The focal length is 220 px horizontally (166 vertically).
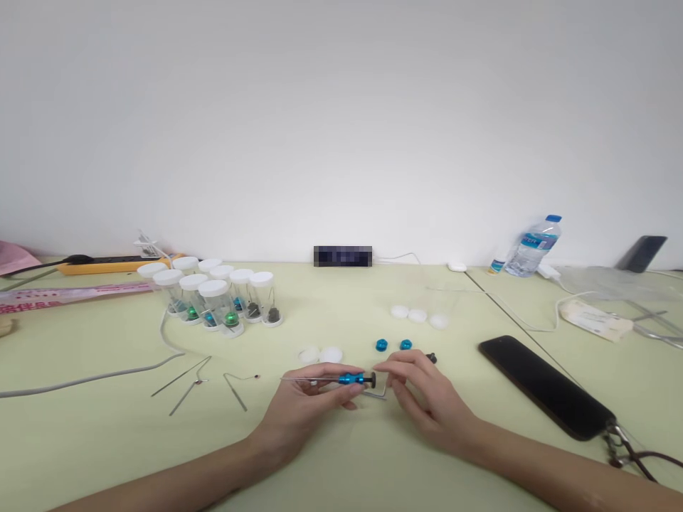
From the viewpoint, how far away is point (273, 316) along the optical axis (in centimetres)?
42.4

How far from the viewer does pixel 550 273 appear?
565mm

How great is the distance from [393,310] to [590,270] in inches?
27.23

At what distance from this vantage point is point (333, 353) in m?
0.35

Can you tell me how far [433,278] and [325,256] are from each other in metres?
0.31

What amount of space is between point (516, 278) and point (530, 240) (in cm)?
14.7

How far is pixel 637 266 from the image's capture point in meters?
0.61

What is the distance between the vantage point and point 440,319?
42.1 cm

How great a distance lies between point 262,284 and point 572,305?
25.27 inches

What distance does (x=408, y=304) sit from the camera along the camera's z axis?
0.46 m

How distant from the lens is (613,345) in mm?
353

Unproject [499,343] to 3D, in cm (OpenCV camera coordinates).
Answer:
(27.1, 20.0, 35.7)

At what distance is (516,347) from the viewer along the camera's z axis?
1.132ft

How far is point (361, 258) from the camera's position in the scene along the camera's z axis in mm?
629

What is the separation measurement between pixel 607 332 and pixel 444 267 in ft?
1.18

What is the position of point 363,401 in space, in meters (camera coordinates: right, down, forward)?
(0.030, 0.251, 0.292)

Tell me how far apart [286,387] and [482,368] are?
0.29 m

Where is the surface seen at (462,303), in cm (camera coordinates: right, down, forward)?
(26.5, 14.0, 46.4)
